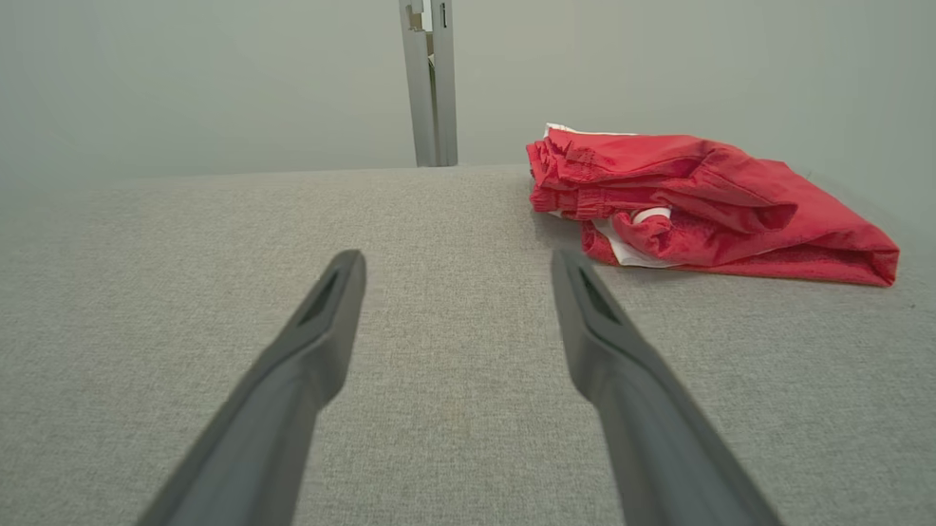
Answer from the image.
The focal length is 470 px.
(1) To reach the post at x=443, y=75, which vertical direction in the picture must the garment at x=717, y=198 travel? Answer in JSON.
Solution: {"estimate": "up"}
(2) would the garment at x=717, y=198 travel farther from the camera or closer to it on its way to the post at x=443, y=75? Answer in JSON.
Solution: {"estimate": "farther"}
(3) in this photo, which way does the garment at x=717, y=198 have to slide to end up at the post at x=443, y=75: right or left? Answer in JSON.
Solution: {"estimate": "left"}
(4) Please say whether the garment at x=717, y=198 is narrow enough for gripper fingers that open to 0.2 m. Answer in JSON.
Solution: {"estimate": true}
